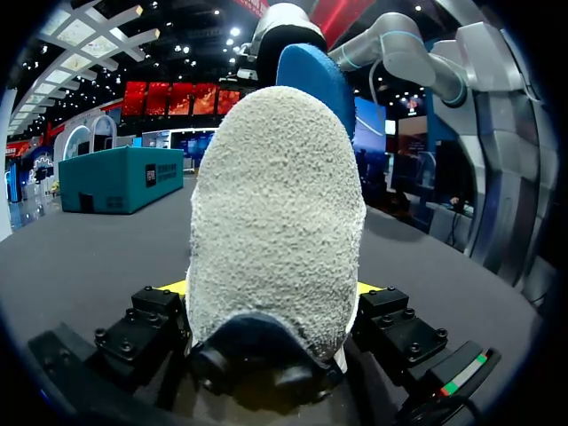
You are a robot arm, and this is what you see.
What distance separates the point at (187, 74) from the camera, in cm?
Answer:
413.9 cm
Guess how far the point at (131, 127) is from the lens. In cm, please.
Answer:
399.6 cm
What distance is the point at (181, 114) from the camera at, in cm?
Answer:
457.2 cm
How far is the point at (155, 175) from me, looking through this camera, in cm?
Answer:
41.0 cm
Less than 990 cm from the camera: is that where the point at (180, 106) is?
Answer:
Yes
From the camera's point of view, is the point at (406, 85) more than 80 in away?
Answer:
Yes
